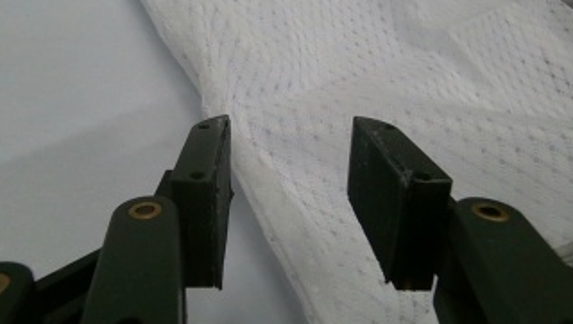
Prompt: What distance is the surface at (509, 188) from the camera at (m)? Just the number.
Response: 0.192

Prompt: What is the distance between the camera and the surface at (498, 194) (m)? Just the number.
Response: 0.190

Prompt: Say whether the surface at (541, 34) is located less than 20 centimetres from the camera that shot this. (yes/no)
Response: no

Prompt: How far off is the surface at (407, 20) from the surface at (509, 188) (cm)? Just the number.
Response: 9.9

